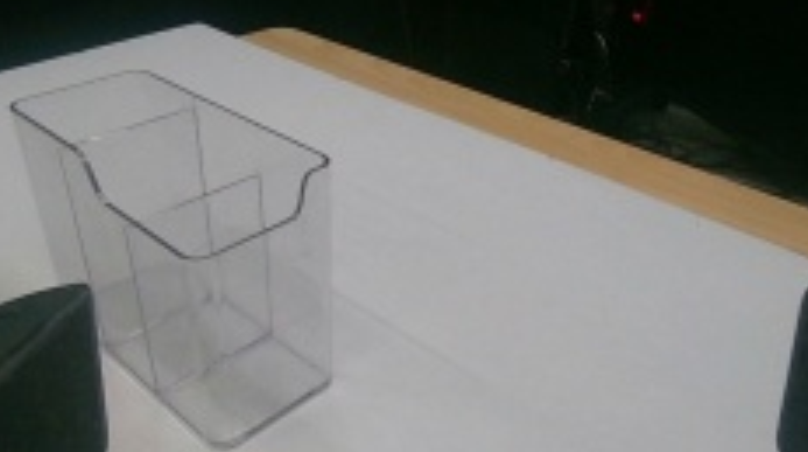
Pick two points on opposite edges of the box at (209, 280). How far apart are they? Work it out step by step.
Physical size ≈ 15.7 cm
Edge pixels: (153, 74), (251, 432)
Apparent size = √((251 - 153)² + (432 - 74)²) = 371 px
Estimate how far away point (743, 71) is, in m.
1.888
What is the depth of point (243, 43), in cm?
69.6
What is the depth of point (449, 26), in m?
1.676
